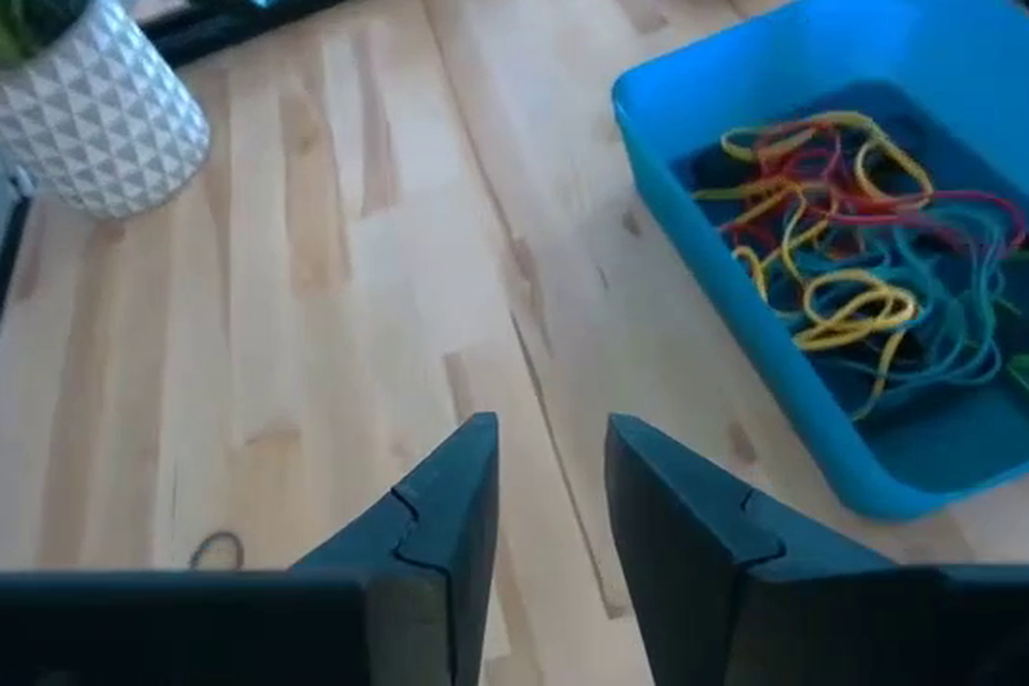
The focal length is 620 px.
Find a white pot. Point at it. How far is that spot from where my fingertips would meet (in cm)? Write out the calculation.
Where the fingertips would meet: at (564, 446), depth ≈ 10.9 cm
White pot: at (90, 117), depth ≈ 41.6 cm
Forward = object depth - fingertip depth = 41.6 - 10.9 = 30.7 cm
Right of the fingertips ≈ -29.0 cm
Down from the fingertips ≈ -16.9 cm
Total distance = sqrt(forward^2 + right^2 + down^2) = sqrt(30.7^2 + (-29.0)^2 + (-16.9)^2) = 45.5 cm
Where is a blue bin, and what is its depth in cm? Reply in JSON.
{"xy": [1012, 88], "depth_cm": 30.4}
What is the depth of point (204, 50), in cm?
58.1
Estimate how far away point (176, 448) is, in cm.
35.9
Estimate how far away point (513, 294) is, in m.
0.359
